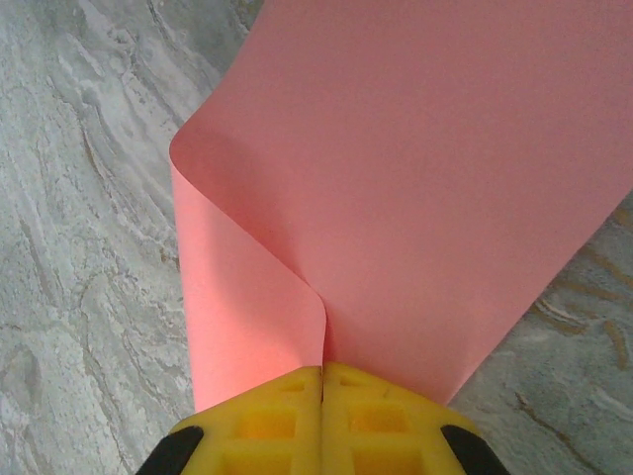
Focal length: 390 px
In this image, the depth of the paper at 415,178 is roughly 8.4 centimetres.
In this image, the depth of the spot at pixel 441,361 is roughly 8.2 centimetres.
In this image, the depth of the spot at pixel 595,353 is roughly 7.0 centimetres.
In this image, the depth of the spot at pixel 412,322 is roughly 8.4 centimetres.
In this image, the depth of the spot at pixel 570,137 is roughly 7.0 centimetres.
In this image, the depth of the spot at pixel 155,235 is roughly 12.9 centimetres.
